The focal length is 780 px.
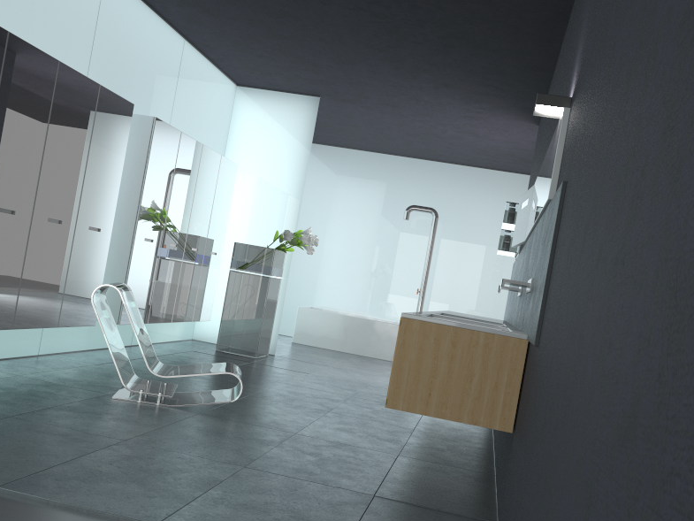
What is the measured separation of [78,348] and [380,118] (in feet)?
19.6

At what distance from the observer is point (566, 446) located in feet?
6.81

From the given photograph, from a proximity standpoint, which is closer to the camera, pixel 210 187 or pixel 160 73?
pixel 160 73

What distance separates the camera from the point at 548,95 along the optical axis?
454 centimetres

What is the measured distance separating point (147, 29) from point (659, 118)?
26.1 feet

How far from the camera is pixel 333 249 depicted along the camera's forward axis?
49.5ft

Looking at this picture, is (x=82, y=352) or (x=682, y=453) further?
(x=82, y=352)

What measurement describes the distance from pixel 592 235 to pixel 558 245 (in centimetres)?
128

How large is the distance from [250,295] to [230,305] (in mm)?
312

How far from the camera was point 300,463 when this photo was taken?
5.03 m

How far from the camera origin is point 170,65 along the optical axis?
9.34 metres

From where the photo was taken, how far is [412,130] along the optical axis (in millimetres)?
12554

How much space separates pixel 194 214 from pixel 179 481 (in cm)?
593

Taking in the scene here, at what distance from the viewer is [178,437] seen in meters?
5.17

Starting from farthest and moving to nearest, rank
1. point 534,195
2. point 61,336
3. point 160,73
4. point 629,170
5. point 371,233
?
point 371,233 → point 160,73 → point 61,336 → point 534,195 → point 629,170

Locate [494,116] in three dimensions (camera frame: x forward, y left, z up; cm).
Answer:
(1069, -201, 196)

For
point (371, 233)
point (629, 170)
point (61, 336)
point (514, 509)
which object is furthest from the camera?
point (371, 233)

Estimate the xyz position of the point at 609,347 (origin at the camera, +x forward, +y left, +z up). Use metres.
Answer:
(1.67, -0.56, -0.19)

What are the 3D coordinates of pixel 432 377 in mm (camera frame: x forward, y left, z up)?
(4451, -490, -667)

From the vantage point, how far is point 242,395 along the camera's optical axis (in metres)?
7.28

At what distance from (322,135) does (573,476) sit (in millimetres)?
12908

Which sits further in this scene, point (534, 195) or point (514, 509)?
point (534, 195)

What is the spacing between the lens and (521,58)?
8111mm
